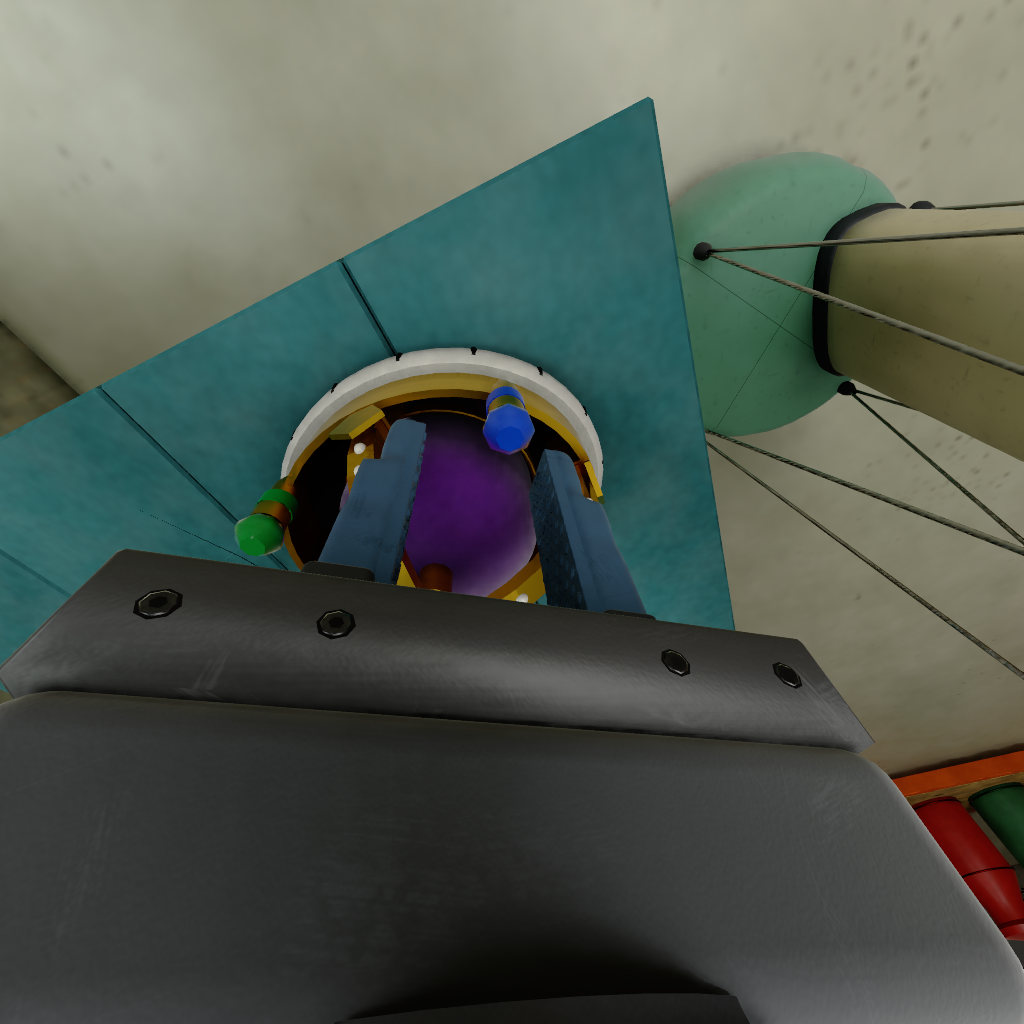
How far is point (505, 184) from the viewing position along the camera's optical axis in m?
0.205

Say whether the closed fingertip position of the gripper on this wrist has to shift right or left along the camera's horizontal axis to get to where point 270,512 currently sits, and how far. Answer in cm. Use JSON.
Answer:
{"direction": "left", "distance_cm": 11.1}

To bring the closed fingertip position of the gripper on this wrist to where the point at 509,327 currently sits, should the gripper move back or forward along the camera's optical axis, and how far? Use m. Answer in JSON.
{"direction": "forward", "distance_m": 0.091}

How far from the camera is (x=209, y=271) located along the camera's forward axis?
35.88 inches

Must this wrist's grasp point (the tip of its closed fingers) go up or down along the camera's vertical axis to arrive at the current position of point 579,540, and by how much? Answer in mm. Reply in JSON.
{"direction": "down", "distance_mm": 25}

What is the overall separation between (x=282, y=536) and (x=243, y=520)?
0.061ft

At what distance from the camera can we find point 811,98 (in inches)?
32.07

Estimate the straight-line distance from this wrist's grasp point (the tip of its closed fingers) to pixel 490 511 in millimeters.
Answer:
77

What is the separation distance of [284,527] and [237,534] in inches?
0.85

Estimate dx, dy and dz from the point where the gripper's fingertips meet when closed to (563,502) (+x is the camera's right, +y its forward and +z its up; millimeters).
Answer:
(26, -28, -15)

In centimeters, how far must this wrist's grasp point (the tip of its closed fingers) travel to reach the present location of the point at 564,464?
3.0

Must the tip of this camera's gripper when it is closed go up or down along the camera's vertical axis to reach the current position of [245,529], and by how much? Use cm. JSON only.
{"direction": "down", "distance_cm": 2.6}

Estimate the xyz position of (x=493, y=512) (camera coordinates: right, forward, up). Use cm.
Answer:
(-1.0, 22.7, 0.0)

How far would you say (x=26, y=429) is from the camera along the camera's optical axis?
0.258 metres

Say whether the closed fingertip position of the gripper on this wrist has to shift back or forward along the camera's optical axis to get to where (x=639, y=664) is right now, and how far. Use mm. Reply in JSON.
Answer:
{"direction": "back", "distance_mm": 86}

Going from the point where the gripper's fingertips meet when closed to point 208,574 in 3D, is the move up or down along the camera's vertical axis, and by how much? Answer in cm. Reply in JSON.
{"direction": "down", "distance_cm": 2.6}

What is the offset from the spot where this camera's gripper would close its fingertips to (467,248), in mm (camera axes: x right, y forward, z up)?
(-12, 67, 115)

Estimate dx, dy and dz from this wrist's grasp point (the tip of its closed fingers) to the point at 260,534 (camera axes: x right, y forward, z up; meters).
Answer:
(-0.110, 0.056, -0.029)

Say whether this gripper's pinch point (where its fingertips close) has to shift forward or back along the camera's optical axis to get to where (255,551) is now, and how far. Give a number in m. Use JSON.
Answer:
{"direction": "forward", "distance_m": 0.060}

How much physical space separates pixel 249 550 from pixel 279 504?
2.8 centimetres
